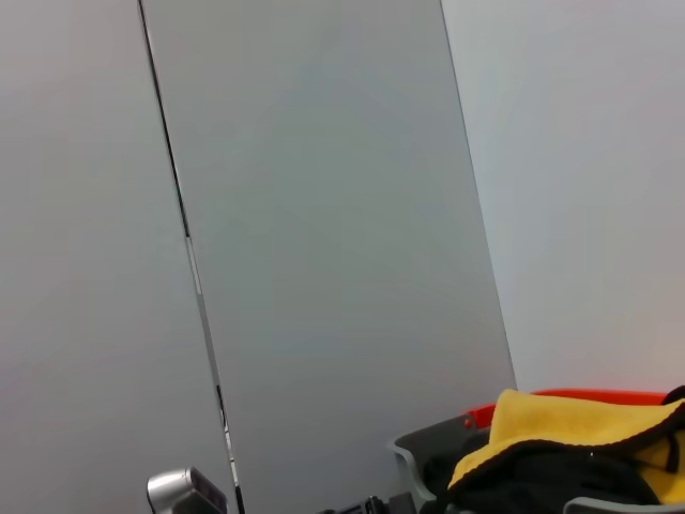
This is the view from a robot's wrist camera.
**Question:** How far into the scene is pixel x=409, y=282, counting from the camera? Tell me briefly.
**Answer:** The z-distance from the camera to pixel x=409, y=282 is 840mm.

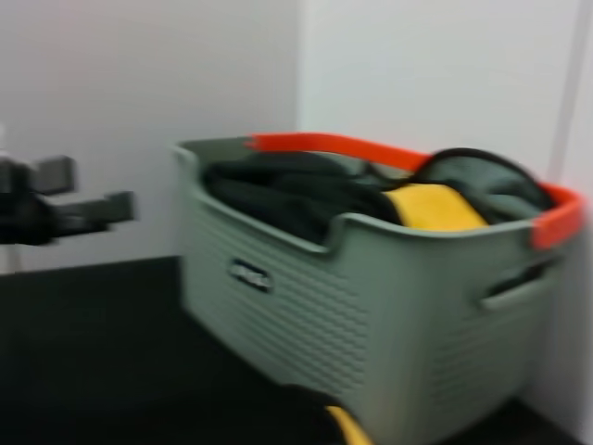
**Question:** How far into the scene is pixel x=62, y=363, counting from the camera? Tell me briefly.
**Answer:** The z-distance from the camera to pixel x=62, y=363 is 508mm.

